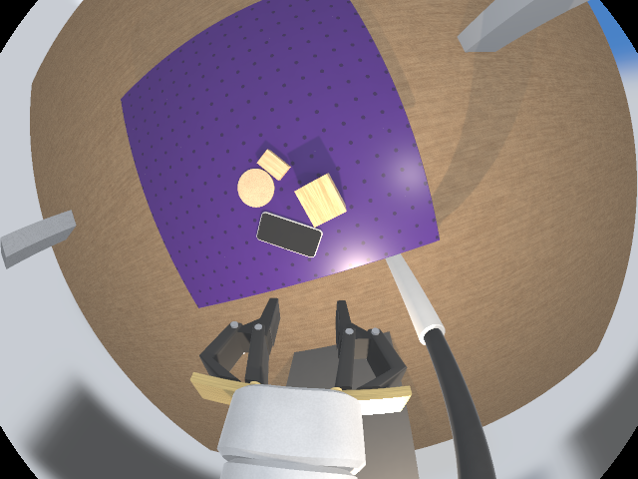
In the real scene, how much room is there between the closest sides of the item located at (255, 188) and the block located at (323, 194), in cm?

6.4

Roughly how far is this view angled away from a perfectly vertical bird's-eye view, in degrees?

19

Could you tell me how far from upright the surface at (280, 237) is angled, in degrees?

90

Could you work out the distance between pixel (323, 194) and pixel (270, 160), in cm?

15.5

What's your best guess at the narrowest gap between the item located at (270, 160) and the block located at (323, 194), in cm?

5.0

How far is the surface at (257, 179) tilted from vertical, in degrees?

90

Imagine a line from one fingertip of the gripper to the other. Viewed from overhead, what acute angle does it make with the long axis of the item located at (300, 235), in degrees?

17

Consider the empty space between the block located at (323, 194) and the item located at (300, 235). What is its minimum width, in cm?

2.3

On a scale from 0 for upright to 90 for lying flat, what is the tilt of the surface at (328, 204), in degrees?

90

